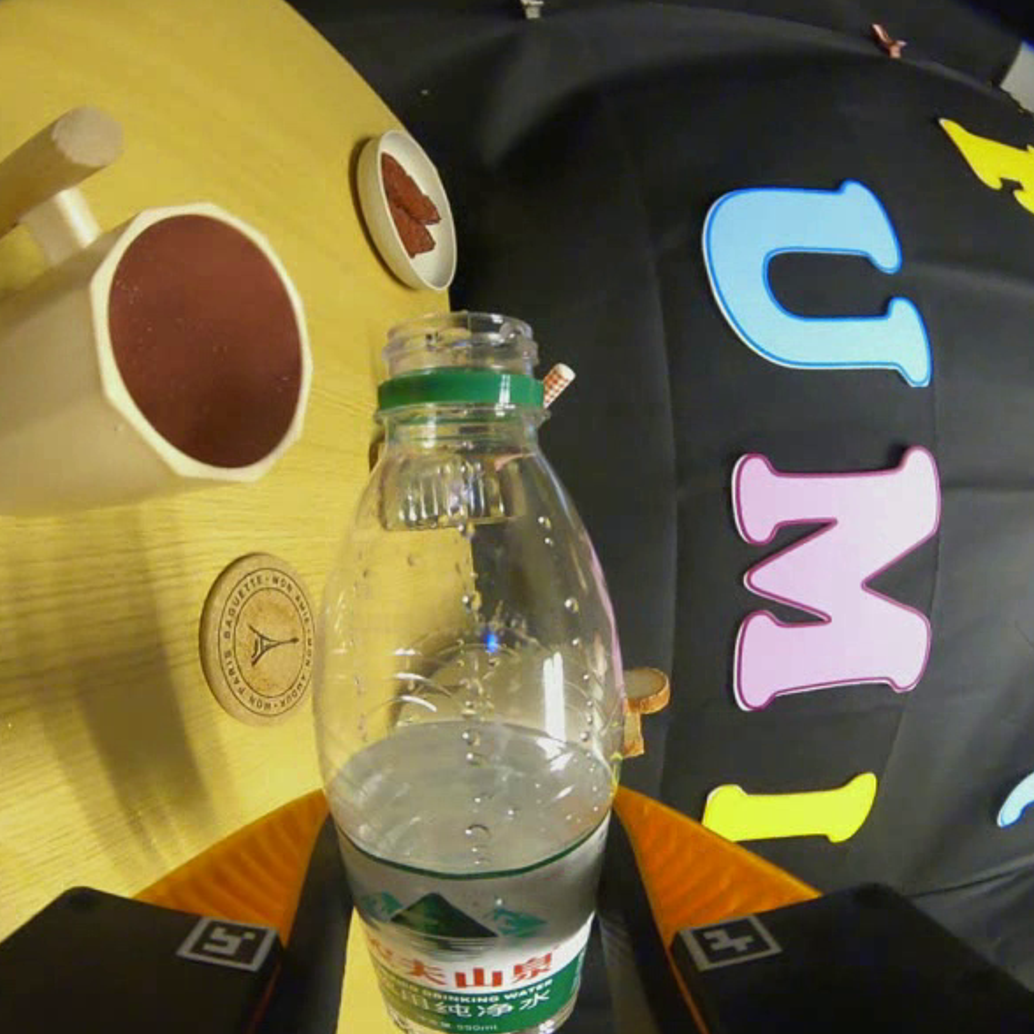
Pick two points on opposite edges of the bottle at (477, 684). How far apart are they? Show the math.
Real size ≈ 5.6 cm
Endpoints: (315, 684), (619, 684)
Size in the image = 619 − 315 = 304 px
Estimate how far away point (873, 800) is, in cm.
63.5
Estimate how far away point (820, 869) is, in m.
0.669
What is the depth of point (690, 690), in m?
0.669
